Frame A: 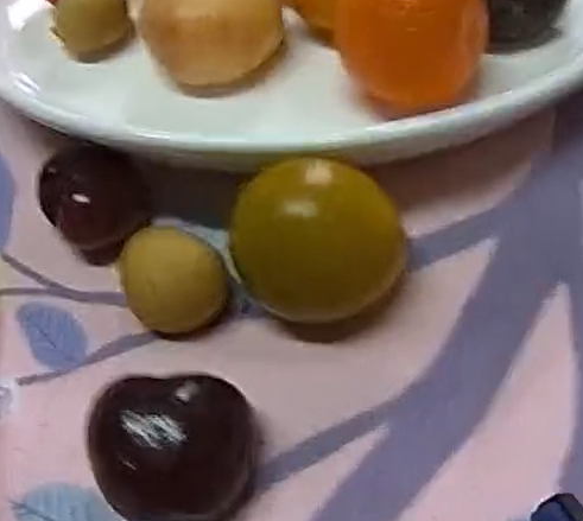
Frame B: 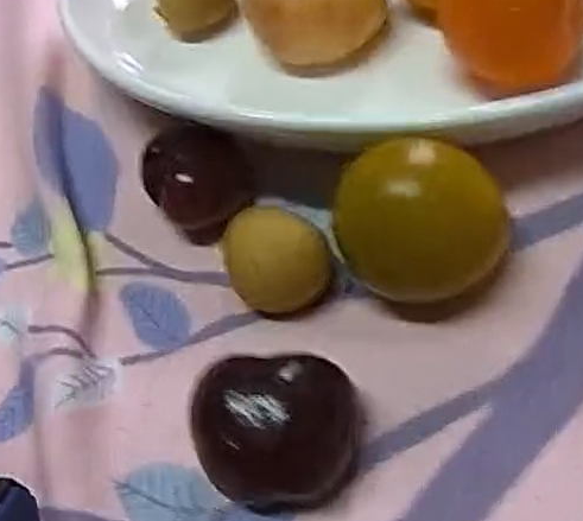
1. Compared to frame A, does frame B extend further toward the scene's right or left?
left
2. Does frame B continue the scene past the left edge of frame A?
yes
